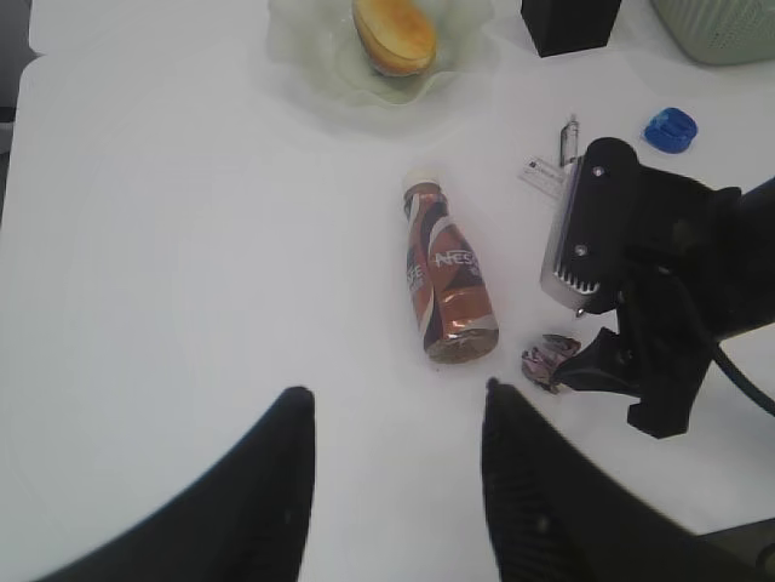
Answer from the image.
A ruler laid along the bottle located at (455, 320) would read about 16.4 centimetres.
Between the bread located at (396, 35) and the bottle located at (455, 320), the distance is 28.8 centimetres.
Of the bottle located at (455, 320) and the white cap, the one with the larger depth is the white cap.
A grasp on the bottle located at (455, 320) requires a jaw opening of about 5.3 centimetres.
